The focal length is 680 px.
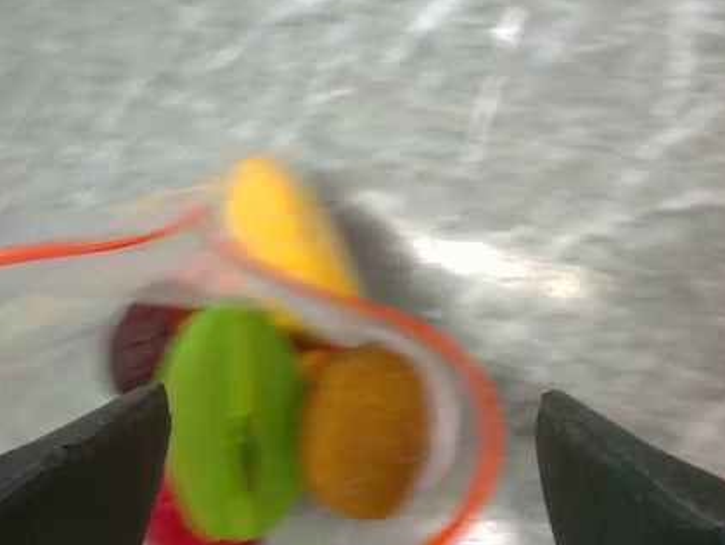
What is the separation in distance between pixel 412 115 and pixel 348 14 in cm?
8.2

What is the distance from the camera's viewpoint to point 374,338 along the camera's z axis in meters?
0.281

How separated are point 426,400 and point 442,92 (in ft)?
0.667

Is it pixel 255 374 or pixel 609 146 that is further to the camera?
pixel 609 146

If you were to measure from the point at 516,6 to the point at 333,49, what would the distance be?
11.3 centimetres

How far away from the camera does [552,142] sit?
36.1cm

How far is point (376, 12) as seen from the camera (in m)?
0.420

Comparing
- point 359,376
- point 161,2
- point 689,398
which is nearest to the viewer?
point 359,376

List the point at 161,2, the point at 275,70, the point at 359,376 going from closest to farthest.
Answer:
the point at 359,376, the point at 275,70, the point at 161,2

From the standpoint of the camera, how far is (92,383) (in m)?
0.475

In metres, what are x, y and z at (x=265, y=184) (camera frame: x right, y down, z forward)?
(-0.049, -0.044, 0.351)

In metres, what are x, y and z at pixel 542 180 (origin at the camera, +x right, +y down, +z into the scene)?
(0.095, -0.048, 0.360)

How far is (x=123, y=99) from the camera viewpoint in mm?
501

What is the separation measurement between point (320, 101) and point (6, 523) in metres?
0.370

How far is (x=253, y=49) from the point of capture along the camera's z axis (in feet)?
1.499

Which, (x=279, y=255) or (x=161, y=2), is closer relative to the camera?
(x=279, y=255)

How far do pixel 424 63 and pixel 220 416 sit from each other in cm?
24.5

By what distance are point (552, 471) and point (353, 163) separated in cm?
30.0

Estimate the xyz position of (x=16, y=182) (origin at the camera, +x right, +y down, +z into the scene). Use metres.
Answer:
(-0.271, -0.070, 0.539)

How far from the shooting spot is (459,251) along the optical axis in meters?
0.374

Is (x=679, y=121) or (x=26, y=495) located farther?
(x=679, y=121)

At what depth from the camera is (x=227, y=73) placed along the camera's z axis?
463 millimetres

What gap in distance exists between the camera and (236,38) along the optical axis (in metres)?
0.464
